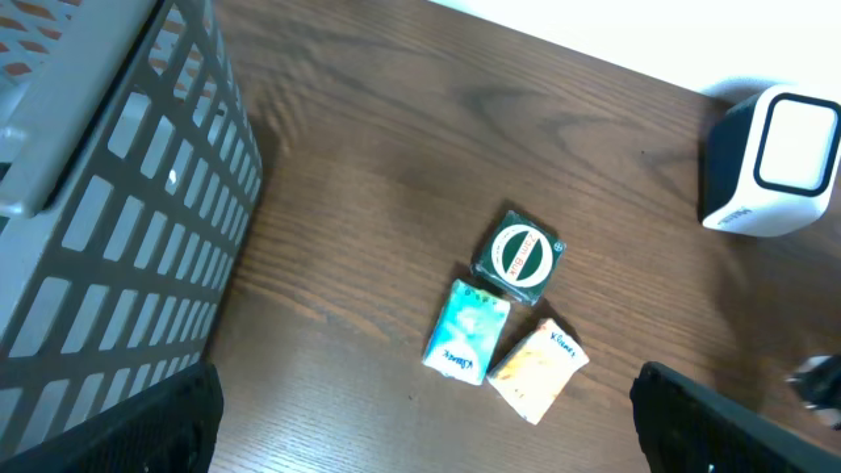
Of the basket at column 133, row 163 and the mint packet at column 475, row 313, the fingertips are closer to the basket.
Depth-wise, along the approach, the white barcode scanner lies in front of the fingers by 29.9 centimetres.
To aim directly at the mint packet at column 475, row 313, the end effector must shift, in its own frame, down.
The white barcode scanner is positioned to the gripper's right.
